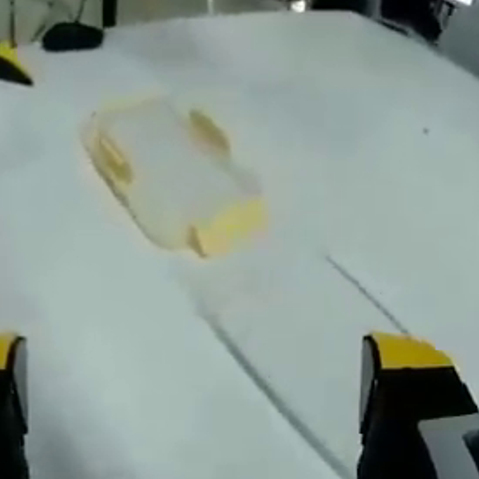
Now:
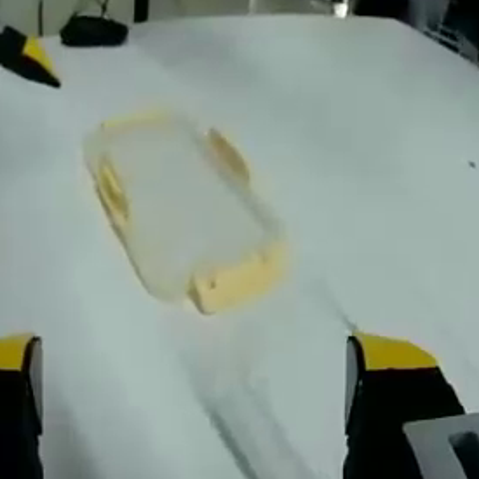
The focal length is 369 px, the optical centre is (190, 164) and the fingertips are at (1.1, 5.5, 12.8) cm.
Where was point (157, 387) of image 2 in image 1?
[169, 319]
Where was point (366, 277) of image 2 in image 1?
[342, 225]
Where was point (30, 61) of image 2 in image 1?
[5, 63]
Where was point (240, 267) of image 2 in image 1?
[229, 220]
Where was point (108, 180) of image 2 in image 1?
[110, 154]
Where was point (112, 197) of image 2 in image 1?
[114, 168]
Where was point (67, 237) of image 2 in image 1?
[75, 205]
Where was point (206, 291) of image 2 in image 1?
[204, 240]
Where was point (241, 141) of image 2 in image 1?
[220, 119]
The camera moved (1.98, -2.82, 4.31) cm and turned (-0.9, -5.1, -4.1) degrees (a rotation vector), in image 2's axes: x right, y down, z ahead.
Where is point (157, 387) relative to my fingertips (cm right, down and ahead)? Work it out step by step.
Same point in image 1: (169, 319)
Lens distortion: too large to triangulate
Estimated depth ≈ 17.6 cm
Right of the camera ≈ -1.8 cm
Down from the camera ≈ 12.3 cm
From the fingertips = (right, down, depth) − fingertips = (-1.8, 12.3, 17.6) − (1.1, 5.5, 12.8) = (-2.9, 6.8, 4.8) cm
Between the fingers? no
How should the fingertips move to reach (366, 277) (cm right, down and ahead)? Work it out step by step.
Same point in image 1: (342, 225)
Lens distortion: too large to triangulate
Estimated depth ≈ 24.5 cm
Right of the camera ≈ 13.2 cm
Down from the camera ≈ 8.5 cm
From the fingertips = (right, down, depth) − fingertips = (13.2, 8.5, 24.5) − (1.1, 5.5, 12.8) = (12.1, 3.0, 11.7) cm
Between the fingers? no
